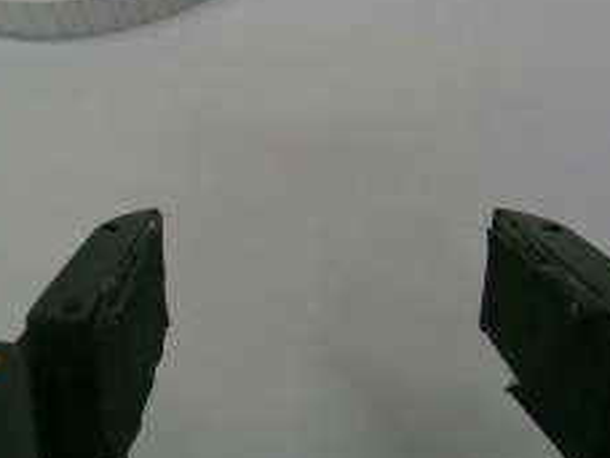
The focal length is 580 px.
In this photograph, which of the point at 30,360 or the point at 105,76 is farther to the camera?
the point at 105,76

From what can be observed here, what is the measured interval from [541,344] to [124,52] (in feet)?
0.563

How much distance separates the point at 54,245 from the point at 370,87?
0.352ft

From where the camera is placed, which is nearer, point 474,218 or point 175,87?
point 474,218

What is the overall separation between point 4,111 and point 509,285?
17.3 cm

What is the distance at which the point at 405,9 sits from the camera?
0.204 m

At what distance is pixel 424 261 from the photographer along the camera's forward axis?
153 mm

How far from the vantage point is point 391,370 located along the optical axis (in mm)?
139

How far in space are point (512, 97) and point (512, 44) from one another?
0.024m

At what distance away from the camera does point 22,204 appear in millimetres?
170

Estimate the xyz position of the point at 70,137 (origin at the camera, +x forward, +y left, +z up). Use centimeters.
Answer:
(18.3, 7.5, 2.9)

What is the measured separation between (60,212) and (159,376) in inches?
2.39

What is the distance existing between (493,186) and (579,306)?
0.093 m

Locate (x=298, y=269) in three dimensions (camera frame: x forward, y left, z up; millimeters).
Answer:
(154, 2, -11)

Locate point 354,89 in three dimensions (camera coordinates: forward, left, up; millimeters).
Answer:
(186, -16, 44)

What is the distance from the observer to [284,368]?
141mm

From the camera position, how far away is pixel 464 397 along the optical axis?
0.135m

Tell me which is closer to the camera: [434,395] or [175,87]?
[434,395]

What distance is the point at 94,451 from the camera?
0.069 metres

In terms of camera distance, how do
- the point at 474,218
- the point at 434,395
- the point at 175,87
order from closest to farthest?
the point at 434,395 < the point at 474,218 < the point at 175,87

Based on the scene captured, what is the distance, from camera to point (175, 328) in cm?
14.7

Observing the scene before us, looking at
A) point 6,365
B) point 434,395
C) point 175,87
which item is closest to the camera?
point 6,365

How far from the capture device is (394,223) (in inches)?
6.30
